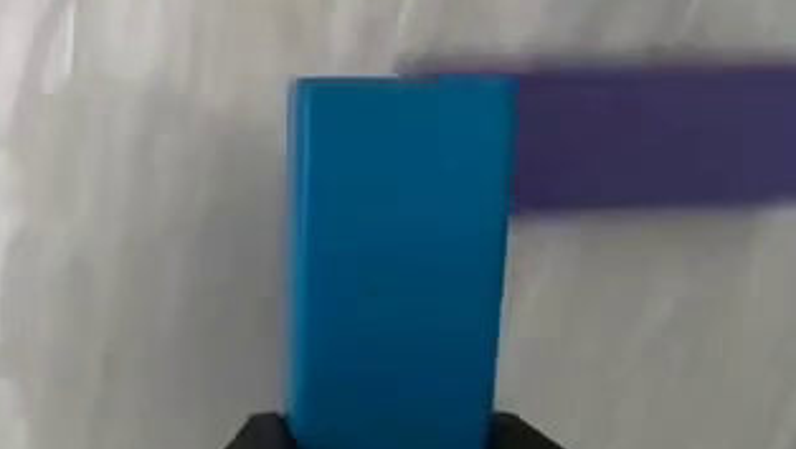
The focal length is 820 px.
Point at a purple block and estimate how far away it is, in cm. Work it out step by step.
Pixel: (675, 133)
Endpoints: (632, 63), (636, 208)
Size in pixels = √((636 − 632)² + (208 − 63)²) = 145 px
True size ≈ 2.3 cm
Depth = focal length × true size ÷ size in pixels = 820 × 2.3 ÷ 145 = 13.0 cm
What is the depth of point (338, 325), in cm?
9.0
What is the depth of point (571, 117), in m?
0.13
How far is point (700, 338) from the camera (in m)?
0.16
